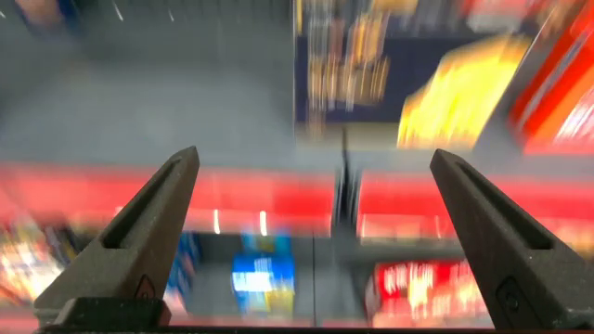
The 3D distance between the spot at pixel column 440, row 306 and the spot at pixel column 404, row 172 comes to 34.6 cm.
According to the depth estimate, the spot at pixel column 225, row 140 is 26.7 cm from the camera.
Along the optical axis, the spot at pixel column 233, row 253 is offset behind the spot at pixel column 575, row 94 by 37.9 cm.
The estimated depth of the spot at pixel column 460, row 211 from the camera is 10.4 cm.
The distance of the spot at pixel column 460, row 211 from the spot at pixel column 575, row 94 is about 20.8 cm.
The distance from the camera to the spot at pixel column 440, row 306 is 47.3 cm.
